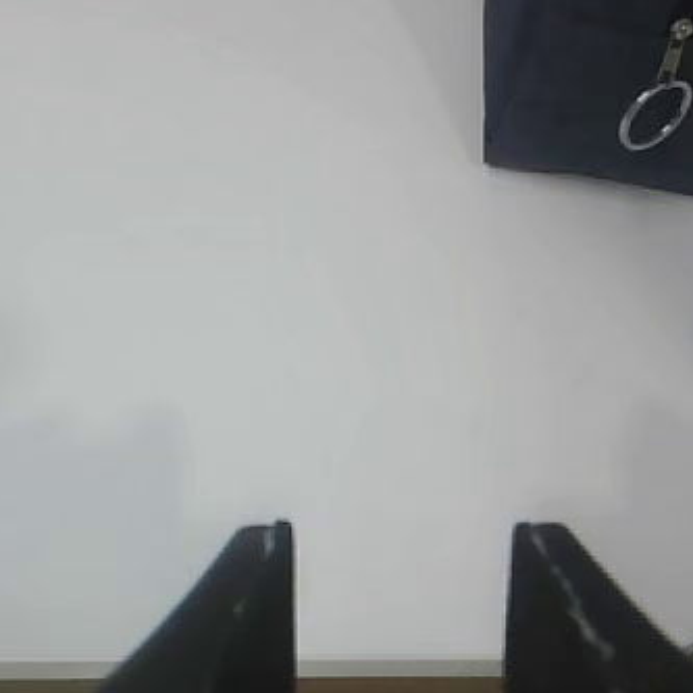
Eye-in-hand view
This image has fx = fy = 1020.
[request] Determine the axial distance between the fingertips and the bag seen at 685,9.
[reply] 17.8 centimeters
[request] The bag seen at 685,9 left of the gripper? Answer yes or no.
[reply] No
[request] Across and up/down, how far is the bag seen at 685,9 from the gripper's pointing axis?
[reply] 7.4 centimeters right; 5.7 centimeters up
